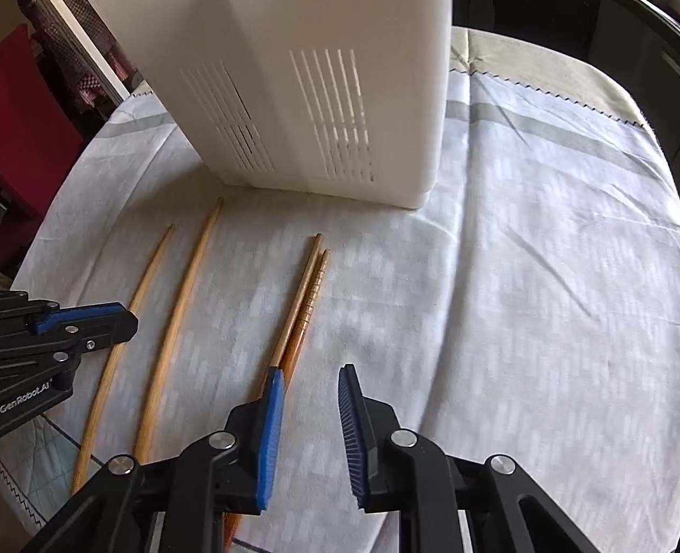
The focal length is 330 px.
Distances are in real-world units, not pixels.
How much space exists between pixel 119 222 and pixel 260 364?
16.4 cm

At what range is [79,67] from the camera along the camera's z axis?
0.676 metres

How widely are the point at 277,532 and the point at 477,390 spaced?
11.3 cm

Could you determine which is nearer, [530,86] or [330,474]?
[330,474]

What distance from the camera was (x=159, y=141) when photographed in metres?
0.240

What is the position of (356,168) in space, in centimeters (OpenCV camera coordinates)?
(0.8, -5.2, 15.4)

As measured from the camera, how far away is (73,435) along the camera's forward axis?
0.143 metres

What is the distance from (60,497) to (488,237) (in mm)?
321

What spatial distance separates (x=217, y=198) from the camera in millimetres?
194

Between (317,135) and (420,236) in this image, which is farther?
(420,236)

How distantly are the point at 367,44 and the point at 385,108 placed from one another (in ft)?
0.095

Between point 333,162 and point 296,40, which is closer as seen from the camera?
point 296,40

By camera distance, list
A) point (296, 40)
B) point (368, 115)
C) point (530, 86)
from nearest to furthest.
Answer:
point (296, 40) → point (368, 115) → point (530, 86)

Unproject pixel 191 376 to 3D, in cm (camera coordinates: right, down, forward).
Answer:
(-7.6, 5.1, 15.2)

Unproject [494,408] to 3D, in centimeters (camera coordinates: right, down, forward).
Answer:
(7.1, 5.7, 12.7)

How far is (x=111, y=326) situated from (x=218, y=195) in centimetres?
10.6

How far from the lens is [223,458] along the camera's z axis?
0.217 ft

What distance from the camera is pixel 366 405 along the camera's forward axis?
94mm

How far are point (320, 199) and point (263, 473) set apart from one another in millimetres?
148

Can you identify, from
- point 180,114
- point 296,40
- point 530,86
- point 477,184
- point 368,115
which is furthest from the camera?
point 530,86

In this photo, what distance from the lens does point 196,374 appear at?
5.99 inches

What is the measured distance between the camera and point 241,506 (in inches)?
2.26

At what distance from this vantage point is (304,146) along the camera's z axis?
0.148 m
